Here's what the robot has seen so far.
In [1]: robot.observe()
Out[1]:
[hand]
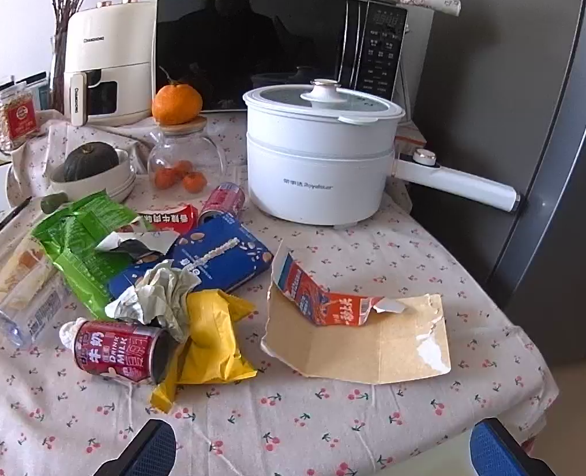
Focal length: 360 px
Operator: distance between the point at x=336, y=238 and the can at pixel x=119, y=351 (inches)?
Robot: 12.9 in.
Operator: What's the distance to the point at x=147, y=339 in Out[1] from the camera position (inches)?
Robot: 10.6 in.
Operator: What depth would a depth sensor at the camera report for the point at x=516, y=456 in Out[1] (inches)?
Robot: 2.6 in.
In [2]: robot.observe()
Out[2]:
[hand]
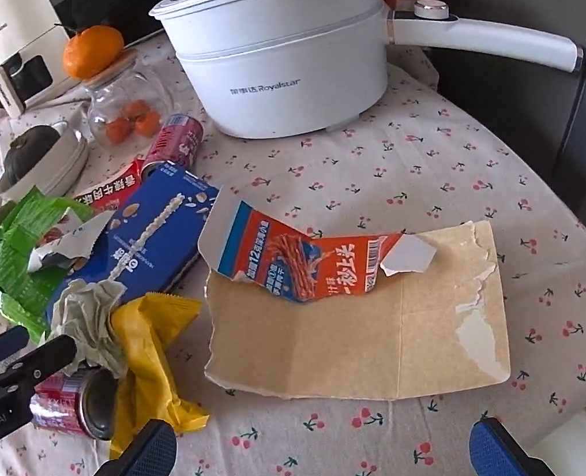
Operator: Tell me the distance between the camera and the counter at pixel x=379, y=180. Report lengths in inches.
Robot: 11.9 in.
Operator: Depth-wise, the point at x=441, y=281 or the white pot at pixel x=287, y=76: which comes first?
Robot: The point at x=441, y=281.
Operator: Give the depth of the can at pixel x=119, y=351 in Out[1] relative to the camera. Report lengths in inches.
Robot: 10.3 in.
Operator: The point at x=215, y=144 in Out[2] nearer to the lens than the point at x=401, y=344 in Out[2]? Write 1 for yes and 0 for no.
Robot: 0
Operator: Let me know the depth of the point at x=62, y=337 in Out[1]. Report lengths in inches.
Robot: 11.4 in.
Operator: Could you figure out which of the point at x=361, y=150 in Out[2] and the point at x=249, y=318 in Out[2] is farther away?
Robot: The point at x=361, y=150 in Out[2].
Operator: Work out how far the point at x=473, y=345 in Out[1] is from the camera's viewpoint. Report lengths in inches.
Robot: 13.2 in.
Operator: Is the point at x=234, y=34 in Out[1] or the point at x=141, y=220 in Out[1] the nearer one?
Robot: The point at x=141, y=220 in Out[1].
